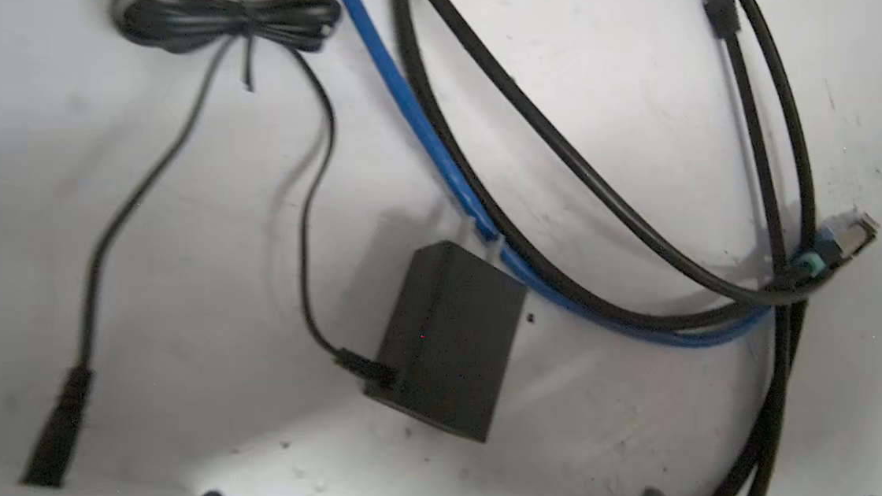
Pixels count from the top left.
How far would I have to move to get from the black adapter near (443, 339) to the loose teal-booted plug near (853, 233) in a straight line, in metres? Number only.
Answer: 0.274
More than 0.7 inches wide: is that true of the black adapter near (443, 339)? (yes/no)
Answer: yes
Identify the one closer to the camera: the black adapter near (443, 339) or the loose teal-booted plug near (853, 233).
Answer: black adapter
